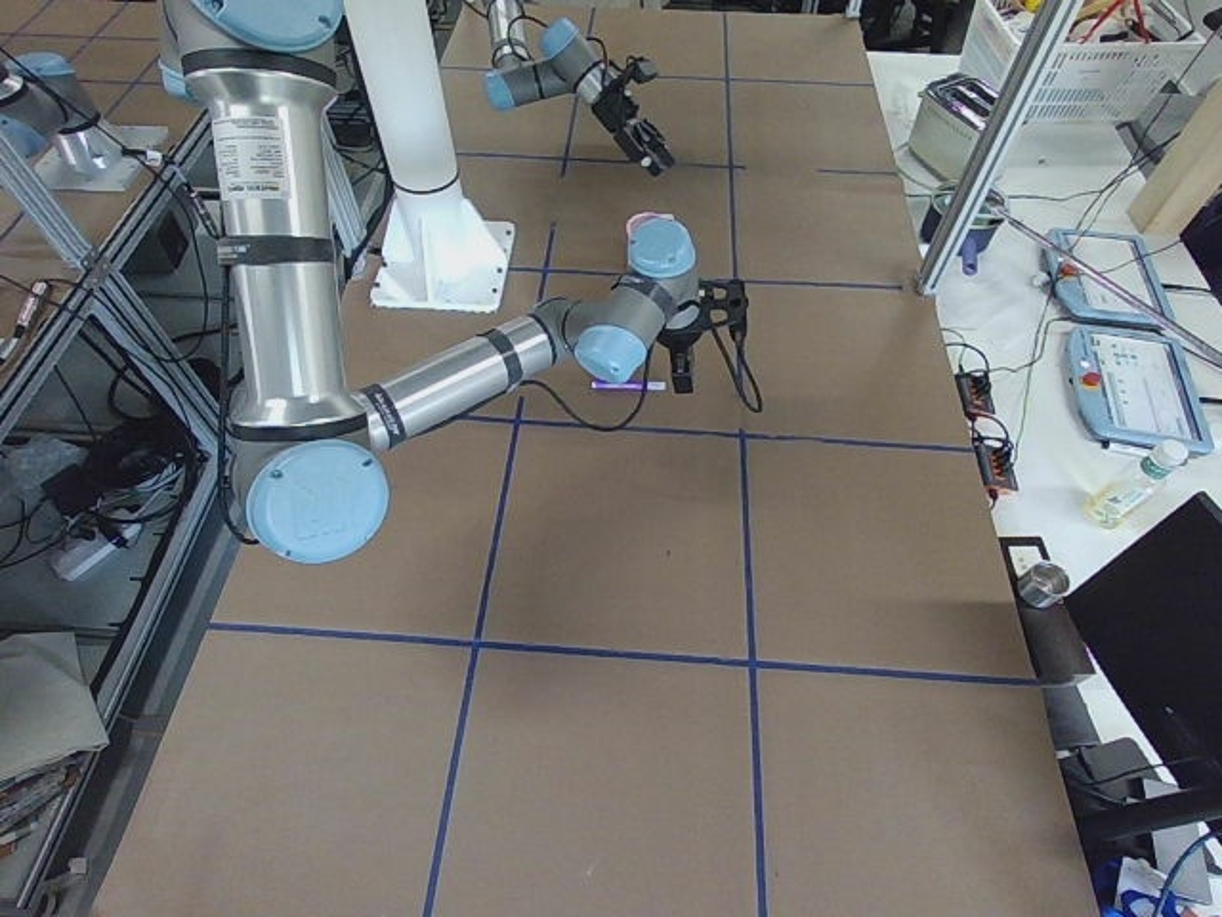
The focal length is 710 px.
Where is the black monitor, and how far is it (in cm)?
(1150, 621), 85.8 cm
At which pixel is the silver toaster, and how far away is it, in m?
(953, 111), 1.752 m
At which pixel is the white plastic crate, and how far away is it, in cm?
(1112, 54), 183.0 cm
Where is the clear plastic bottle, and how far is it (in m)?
(1112, 503), 1.208 m
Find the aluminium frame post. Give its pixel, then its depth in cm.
(1045, 44), 102.7 cm
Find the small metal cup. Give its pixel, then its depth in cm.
(1043, 585), 108.6 cm
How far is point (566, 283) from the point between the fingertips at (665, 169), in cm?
29.7
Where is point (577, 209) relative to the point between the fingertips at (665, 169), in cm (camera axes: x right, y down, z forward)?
-18.0, -0.4, 24.1
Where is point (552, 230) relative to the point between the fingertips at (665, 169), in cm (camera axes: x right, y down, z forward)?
-23.3, 5.6, 20.1
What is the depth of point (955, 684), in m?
0.987
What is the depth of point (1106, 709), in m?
1.064
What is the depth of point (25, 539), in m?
1.948
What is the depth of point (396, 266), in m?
1.463
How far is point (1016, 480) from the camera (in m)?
1.287
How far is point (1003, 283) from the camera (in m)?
1.616
